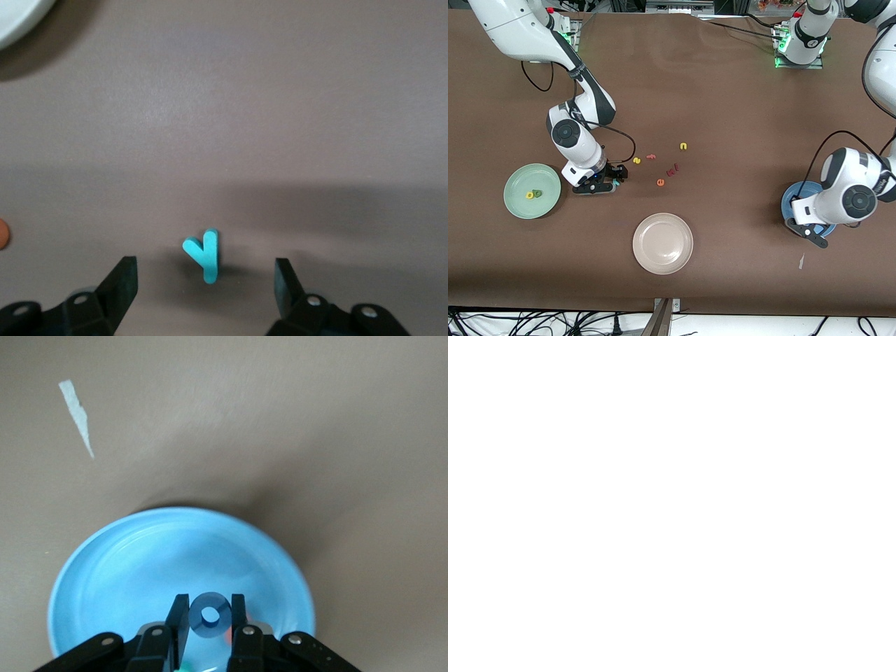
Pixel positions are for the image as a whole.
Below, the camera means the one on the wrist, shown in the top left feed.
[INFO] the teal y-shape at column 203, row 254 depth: 0.175 m.
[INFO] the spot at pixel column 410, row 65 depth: 0.162 m.
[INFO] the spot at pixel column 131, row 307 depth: 0.191 m.
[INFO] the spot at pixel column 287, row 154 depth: 0.173 m.
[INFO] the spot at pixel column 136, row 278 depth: 0.153 m.
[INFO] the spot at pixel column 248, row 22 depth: 0.171 m.
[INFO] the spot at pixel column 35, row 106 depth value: 0.191 m.
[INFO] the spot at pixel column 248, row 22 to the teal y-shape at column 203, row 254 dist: 0.151 m.
